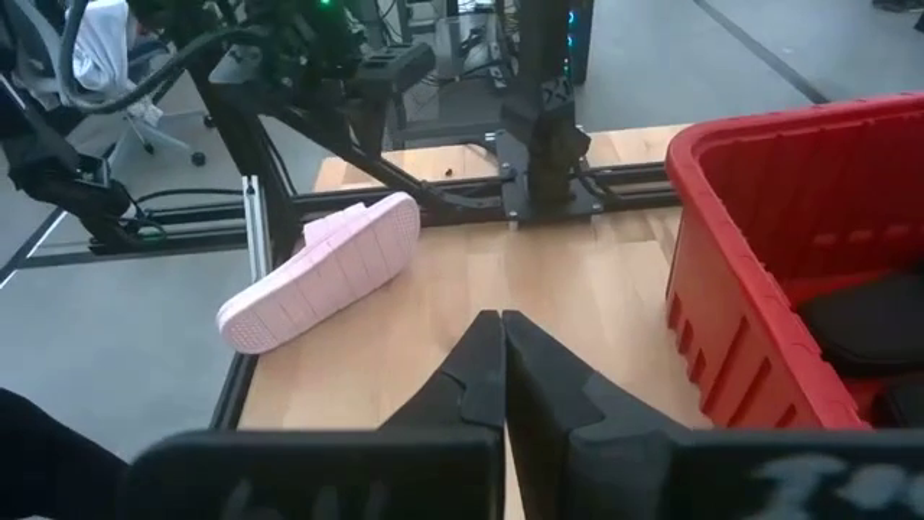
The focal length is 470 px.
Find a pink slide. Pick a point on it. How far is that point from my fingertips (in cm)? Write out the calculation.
Where the fingertips would meet: pixel (507, 339), depth ≈ 10.9 cm
Pink slide: pixel (354, 254), depth ≈ 51.6 cm
Forward = object depth − fingertip depth = 51.6 − 10.9 = 40.7 cm
Right of the fingertips ≈ -12.8 cm
Down from the fingertips ≈ -2.3 cm
Distance = √(forward² + right² + down²) = √(40.7² + (-12.8)² + (-2.3)²) = 42.7 cm
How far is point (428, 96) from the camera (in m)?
2.501
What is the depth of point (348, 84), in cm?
37.5
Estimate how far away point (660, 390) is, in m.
0.450
